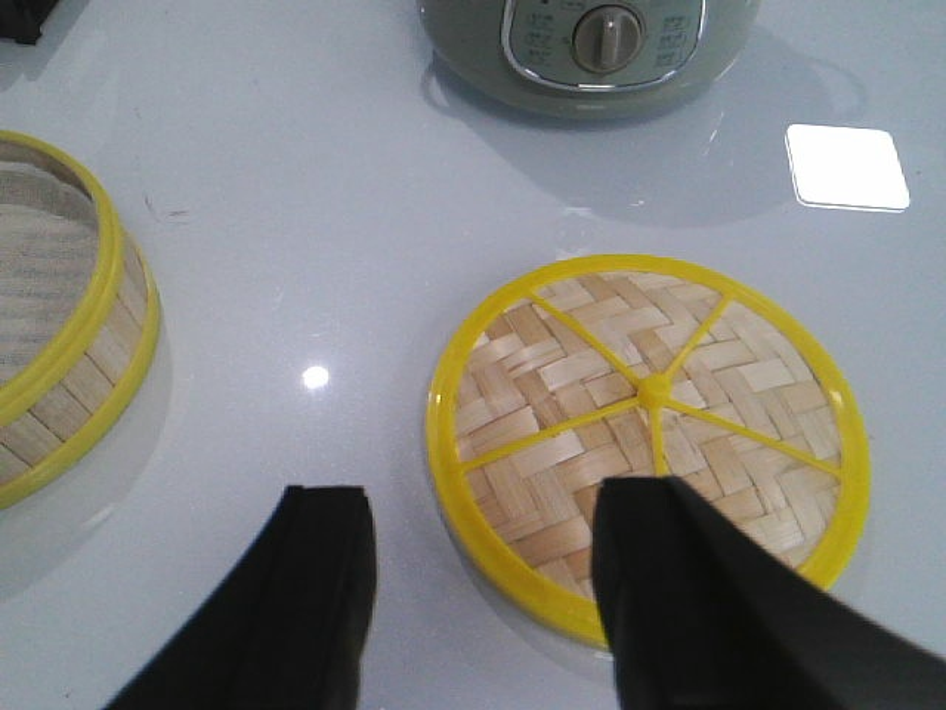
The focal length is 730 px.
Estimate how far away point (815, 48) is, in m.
0.570
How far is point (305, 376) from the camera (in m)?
0.404
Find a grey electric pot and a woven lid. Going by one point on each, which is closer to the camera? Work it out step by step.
Grey electric pot: pixel (556, 58), depth ≈ 44.7 cm
Woven lid: pixel (599, 369), depth ≈ 36.6 cm
Compare the depths: 36.6 < 44.7
Answer: woven lid
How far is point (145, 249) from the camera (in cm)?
45.3
